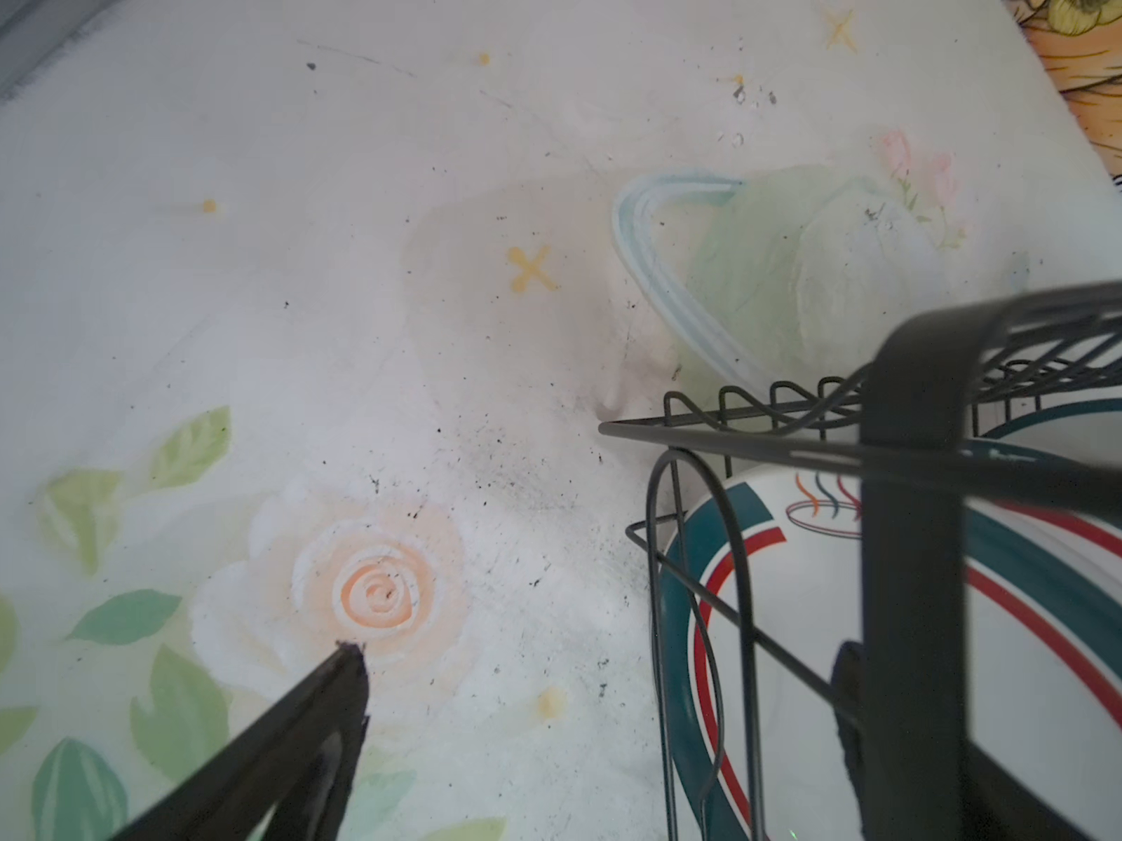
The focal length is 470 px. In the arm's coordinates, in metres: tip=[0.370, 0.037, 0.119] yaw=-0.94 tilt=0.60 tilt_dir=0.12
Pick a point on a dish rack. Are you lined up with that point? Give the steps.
Dish rack: at (972, 360)
Spot straight below the gripper: (514, 550)
Error right in the image ≈ 0.022 m
Error up in the image ≈ 0.052 m
Image right, in the arm's axes = (cos(yaw), sin(yaw)) = (cos(-0.94), sin(-0.94)) = (0.590, -0.808)
Image up, in the arm's axes = (-sin(yaw), cos(yaw)) = (0.808, 0.590)
Move = error right × image right + error up × image up = 0.022 × (0.590, -0.808) + 0.052 × (0.808, 0.590) = (0.055, 0.013) m
New position = tip + move = (0.370, 0.037) + (0.055, 0.013) = (0.425, 0.050) m
Distance to move = √(0.055² + 0.013²) = 0.057 m
Lined up (within 0.02 m)? 0.057 ≥ 0.02, so no
